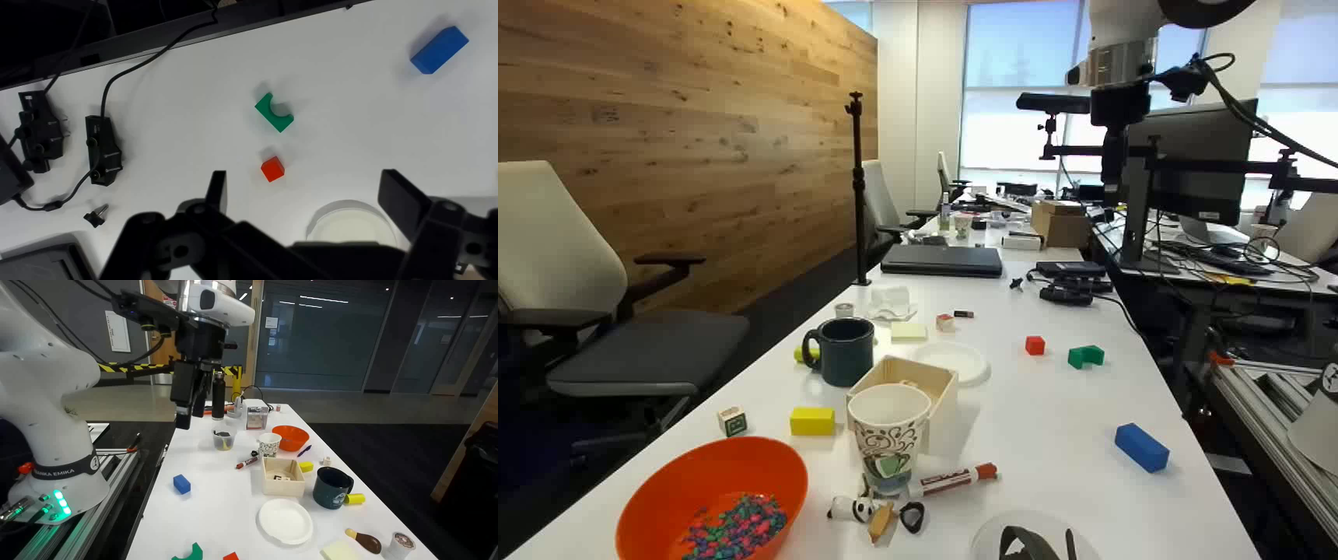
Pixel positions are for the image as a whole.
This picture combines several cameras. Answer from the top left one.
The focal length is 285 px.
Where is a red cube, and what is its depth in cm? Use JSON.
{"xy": [273, 169], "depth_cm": 47.4}
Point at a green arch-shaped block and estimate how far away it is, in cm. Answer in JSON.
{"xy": [273, 116], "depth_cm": 45.6}
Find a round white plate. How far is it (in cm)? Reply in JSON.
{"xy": [352, 228], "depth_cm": 49.9}
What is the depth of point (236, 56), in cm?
46.2
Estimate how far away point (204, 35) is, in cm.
47.8
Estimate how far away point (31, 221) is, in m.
0.637
